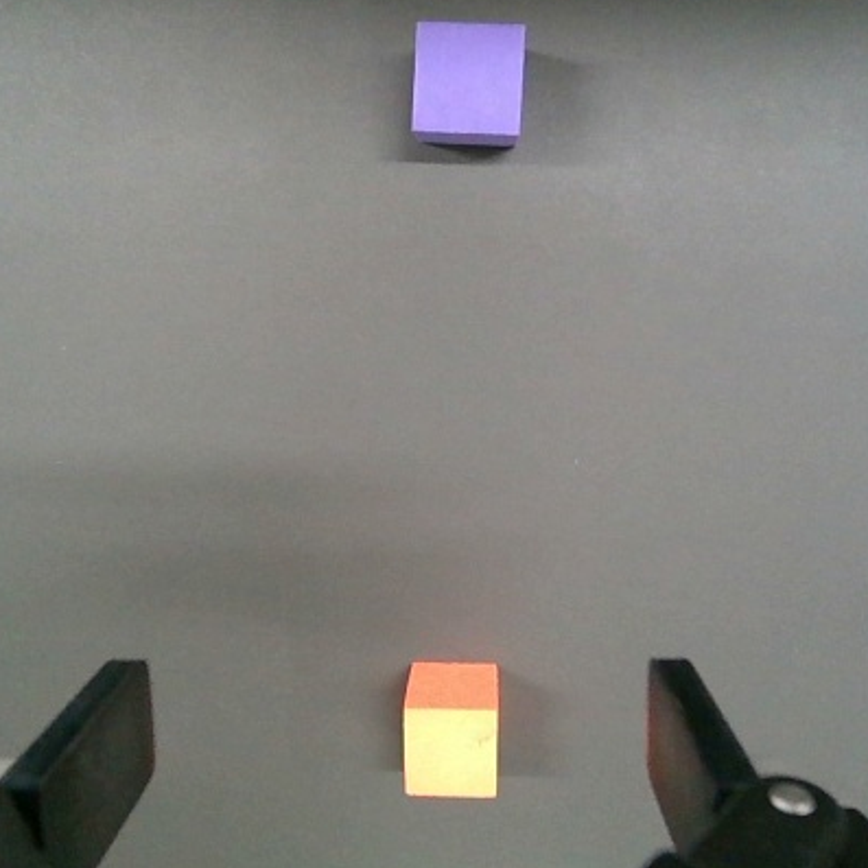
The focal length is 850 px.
Input: Does the orange block near [451, 729] measure less than 8.2cm from side to side? Write 1 for yes and 0 for no.
Output: 1
Input: What is the distance between the camera and the purple block near [468, 84]?
Output: 47.2cm
